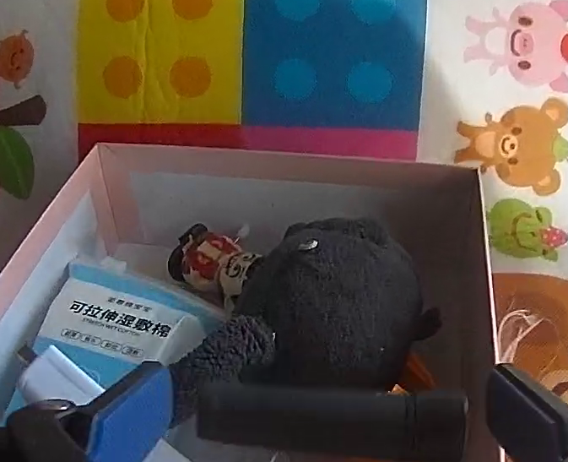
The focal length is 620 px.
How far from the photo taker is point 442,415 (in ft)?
0.425

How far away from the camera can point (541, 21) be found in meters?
0.316

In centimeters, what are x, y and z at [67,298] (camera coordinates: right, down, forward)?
(-9.1, 2.8, 25.4)

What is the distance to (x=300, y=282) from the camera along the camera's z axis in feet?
0.734

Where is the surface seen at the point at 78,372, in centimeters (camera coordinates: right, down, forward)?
(-7.8, 5.3, 22.4)

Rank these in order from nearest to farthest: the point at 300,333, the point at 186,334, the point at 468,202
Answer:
the point at 300,333, the point at 186,334, the point at 468,202

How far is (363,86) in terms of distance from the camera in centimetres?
33.6

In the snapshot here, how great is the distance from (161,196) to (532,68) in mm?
213

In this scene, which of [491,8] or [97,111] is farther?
[97,111]

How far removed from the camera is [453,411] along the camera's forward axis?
0.129m

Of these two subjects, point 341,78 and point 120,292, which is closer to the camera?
point 120,292

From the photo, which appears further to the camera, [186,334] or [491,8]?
[491,8]

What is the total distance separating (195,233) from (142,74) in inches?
3.90

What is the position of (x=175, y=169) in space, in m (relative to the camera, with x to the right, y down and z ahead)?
(-0.055, -0.031, 0.312)

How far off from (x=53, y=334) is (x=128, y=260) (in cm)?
9.2

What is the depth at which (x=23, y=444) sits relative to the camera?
8.3cm

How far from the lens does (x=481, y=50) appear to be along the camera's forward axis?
1.063ft

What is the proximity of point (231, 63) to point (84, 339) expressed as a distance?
0.174 metres

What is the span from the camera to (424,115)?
339 mm

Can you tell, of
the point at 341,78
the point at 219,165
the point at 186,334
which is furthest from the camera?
the point at 341,78

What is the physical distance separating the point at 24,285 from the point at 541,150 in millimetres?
281

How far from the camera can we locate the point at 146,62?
34.1 centimetres

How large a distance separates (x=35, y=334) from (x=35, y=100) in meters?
0.158
